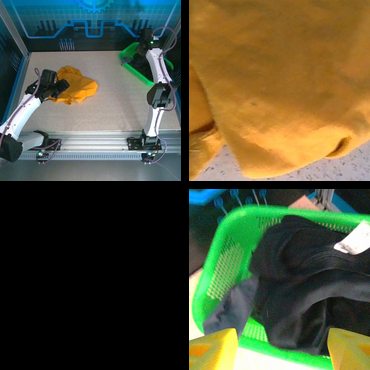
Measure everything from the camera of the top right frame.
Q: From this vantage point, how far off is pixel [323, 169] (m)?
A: 0.325 m
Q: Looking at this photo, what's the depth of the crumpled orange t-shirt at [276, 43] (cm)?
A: 23.8 cm
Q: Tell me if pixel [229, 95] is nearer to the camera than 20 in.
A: yep
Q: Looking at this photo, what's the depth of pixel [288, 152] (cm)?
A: 24.5 cm
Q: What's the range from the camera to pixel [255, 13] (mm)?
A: 236 mm
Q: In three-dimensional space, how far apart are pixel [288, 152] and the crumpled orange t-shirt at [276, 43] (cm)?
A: 8.2 cm
